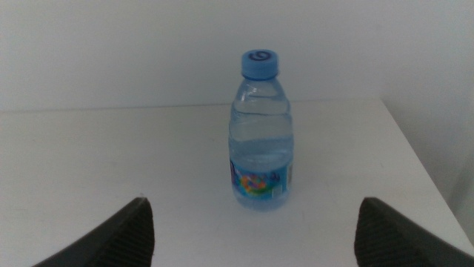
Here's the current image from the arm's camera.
| the blue cap alignment move from the gripper axis | 0.5 inches right; 1.2 inches up. |
| the blue cap distance along gripper axis | 7.8 inches. |
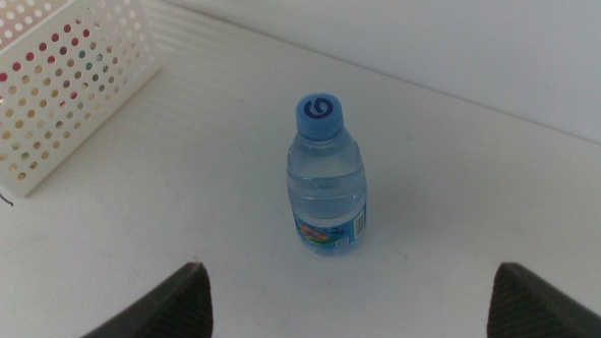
| the blue cap alignment move from the gripper axis | 0.4 inches left; 0.2 inches up. |
| the blue cap distance along gripper axis | 7.2 inches. |
